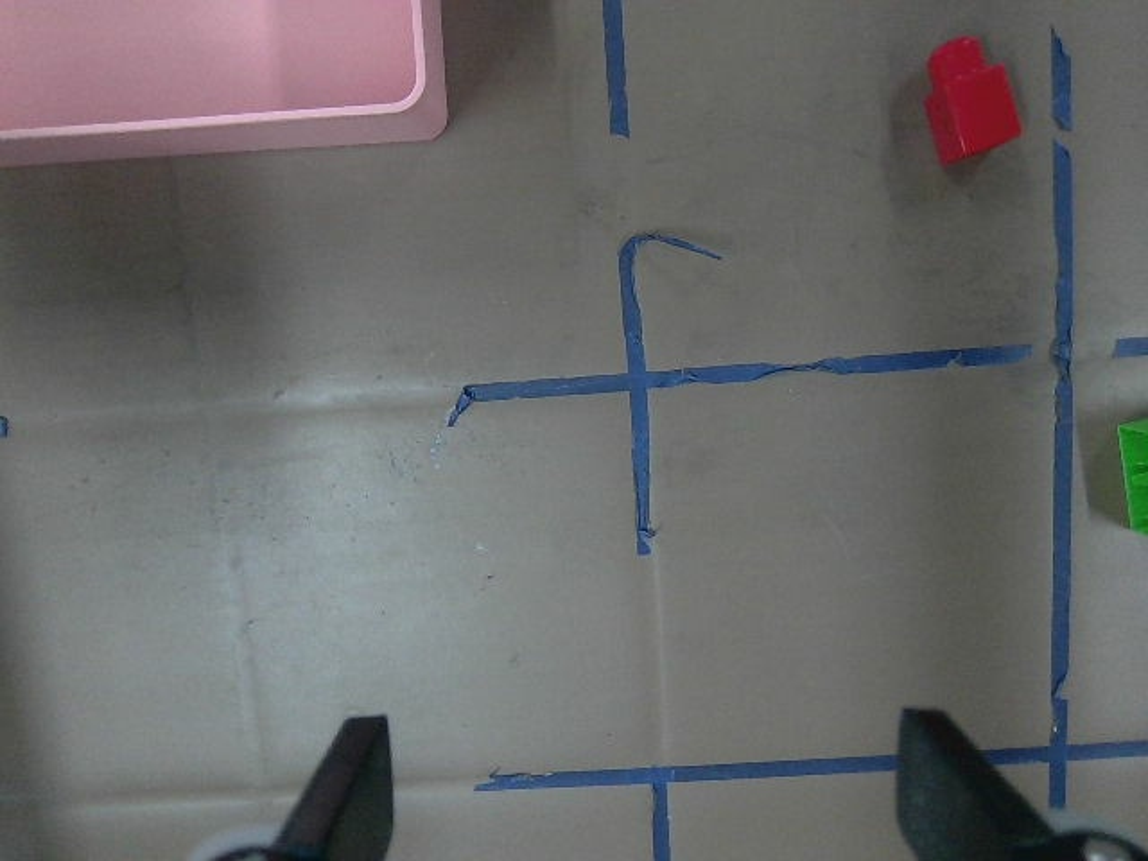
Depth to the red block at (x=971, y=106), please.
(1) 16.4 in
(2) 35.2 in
(1) 16.4 in
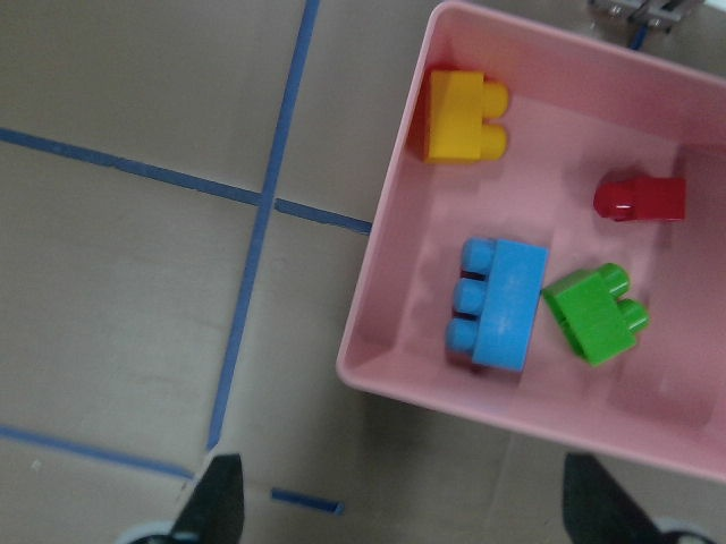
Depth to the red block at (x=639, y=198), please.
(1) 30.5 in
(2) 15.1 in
(2) 15.1 in
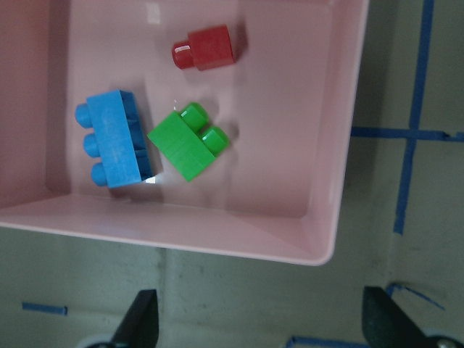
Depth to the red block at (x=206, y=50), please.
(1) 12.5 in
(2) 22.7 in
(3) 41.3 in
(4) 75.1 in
(1) 12.5 in
